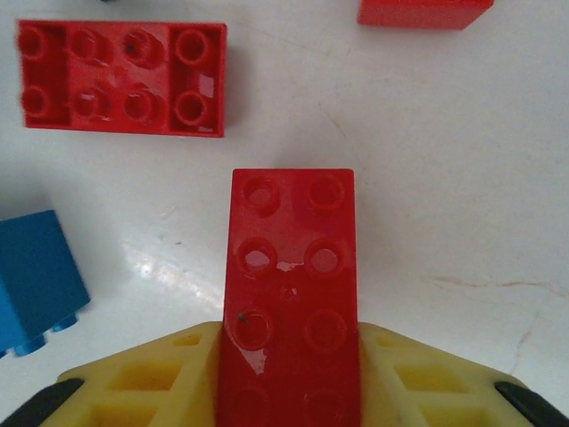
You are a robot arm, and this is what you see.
How far back from the lens is the long red brick @ (x=290, y=266) in cm?
=> 8.9
Give me the direct distance from the spot at pixel (x=58, y=287) to the long red brick @ (x=290, y=266). Answer in cm.
=> 9.1
What's the camera's distance to the spot at pixel (x=404, y=245) in cm?
=> 12.4
